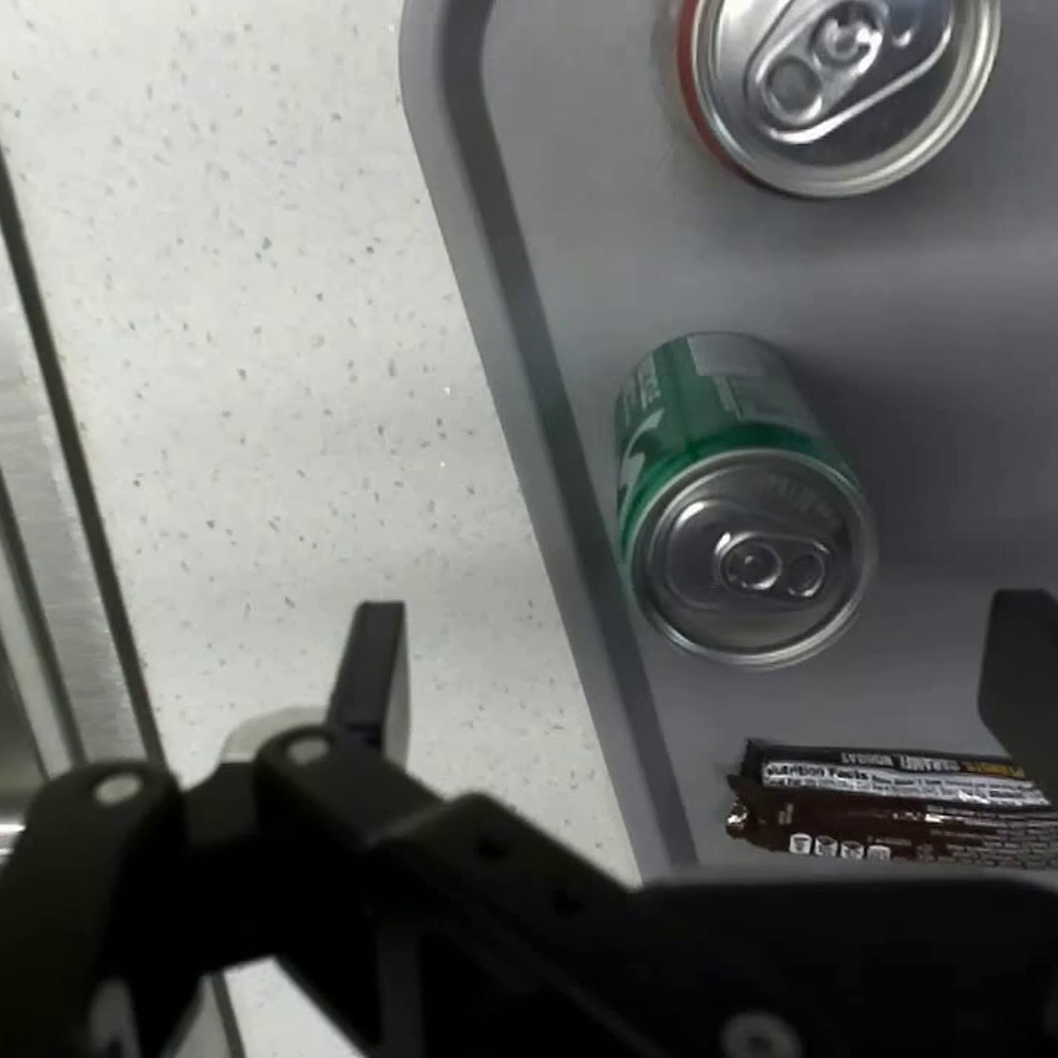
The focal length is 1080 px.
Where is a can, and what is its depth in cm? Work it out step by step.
Position in the image: (742, 512)
Edges: (620, 552), (837, 455)
Size in the image = √((837 − 620)² + (552 − 455)²) = 238 px
Physical size ≈ 5.0 cm
Depth = focal length × physical size ÷ size in the image = 1080 × 5.0 ÷ 238 = 22.7 cm
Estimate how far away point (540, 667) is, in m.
0.377
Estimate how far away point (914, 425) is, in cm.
33.1
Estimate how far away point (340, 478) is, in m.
0.355
